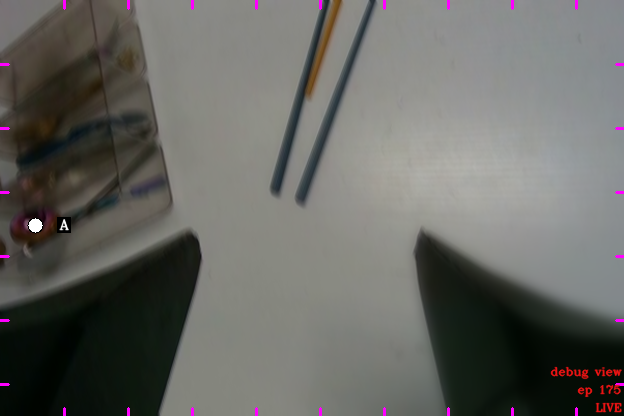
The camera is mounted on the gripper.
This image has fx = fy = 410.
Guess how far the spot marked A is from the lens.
44 cm.

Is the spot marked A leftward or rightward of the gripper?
Left.

